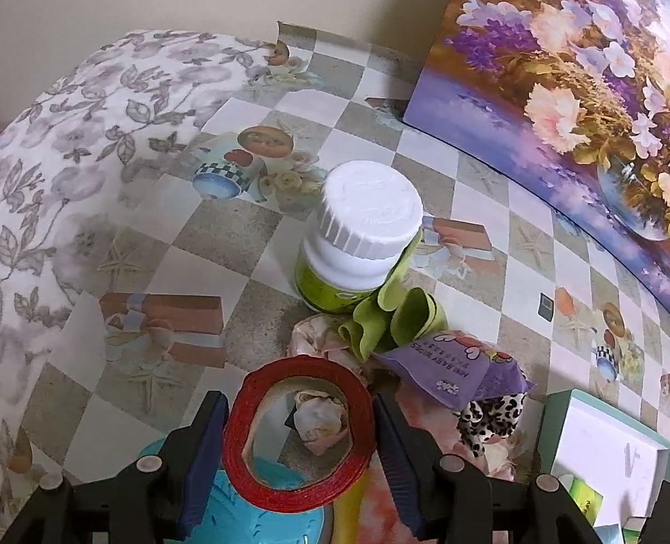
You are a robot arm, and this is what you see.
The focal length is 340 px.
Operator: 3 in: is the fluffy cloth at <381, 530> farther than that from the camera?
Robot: yes
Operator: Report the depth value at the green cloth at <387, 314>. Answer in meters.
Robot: 0.19 m
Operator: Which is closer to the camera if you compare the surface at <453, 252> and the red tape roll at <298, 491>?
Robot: the red tape roll at <298, 491>
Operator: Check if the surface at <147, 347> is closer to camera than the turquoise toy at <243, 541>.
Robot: no
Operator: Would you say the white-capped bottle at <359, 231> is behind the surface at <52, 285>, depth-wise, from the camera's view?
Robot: no
